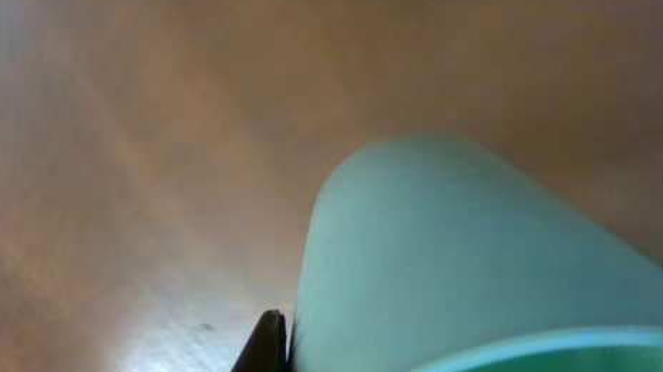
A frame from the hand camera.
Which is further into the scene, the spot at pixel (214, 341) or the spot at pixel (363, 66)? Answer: the spot at pixel (214, 341)
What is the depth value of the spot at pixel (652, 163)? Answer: 23.9 centimetres
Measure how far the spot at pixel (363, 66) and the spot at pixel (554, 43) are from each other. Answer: 8.6 centimetres
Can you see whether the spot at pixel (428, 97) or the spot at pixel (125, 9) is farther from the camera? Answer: the spot at pixel (428, 97)
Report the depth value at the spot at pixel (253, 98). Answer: 19.9 centimetres
